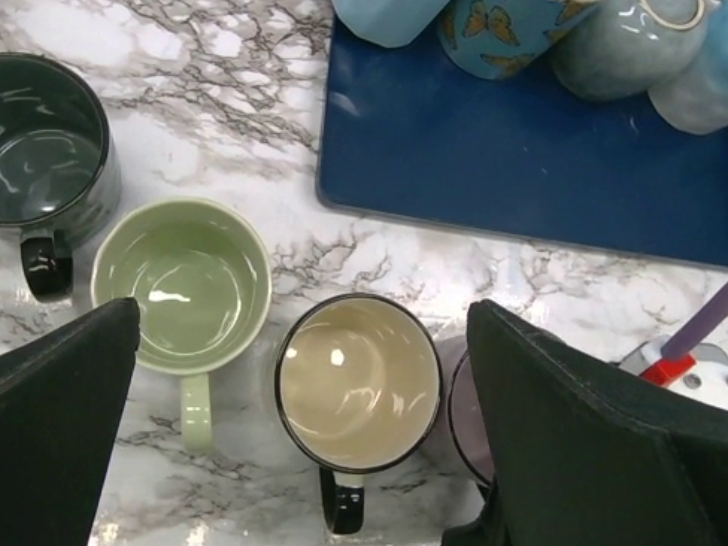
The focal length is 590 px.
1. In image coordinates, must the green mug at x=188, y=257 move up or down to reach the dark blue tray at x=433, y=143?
Up.
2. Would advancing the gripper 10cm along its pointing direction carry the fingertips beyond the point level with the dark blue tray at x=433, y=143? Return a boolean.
False
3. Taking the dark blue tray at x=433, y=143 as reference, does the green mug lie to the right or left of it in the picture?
Left.
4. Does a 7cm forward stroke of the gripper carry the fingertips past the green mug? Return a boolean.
False
